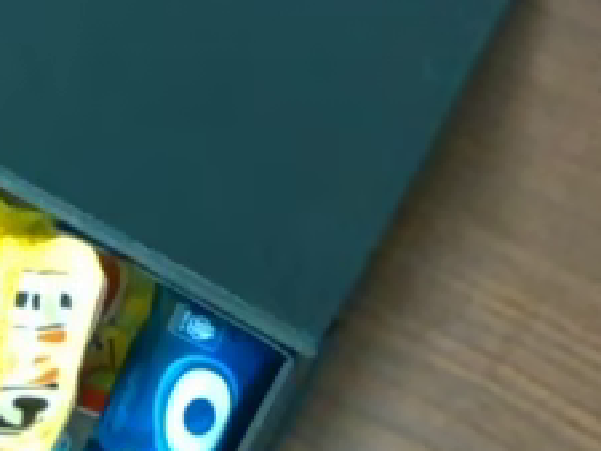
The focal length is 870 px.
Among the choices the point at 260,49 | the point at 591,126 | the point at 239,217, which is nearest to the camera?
the point at 239,217

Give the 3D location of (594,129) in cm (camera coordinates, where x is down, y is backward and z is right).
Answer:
(-3.1, -29.3, 9.6)

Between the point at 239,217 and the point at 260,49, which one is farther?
the point at 260,49

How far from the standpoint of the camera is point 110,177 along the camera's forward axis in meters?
0.241

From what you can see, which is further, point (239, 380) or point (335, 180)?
point (239, 380)

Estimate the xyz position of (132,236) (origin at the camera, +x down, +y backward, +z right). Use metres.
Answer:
(0.003, -0.235, -0.046)

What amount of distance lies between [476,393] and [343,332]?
50 millimetres

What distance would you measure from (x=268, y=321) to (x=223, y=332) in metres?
0.048

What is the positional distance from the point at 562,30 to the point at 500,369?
115 mm

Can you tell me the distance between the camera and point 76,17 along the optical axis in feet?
0.854

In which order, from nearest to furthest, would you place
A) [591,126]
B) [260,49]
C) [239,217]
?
[239,217] → [260,49] → [591,126]

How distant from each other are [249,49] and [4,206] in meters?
0.092

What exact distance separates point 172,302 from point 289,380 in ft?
0.190

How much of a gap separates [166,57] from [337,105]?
2.07 inches

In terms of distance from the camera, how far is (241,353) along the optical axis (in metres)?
0.271

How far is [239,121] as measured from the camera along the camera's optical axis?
0.249 meters

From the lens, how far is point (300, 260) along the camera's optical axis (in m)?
0.233

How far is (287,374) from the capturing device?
228 millimetres

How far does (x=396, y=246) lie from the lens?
0.302 meters

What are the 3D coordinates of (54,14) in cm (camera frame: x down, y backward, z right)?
(-6.4, -26.0, -7.5)

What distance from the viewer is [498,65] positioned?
298mm

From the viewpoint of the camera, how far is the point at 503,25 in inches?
11.72

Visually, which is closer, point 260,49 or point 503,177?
point 260,49
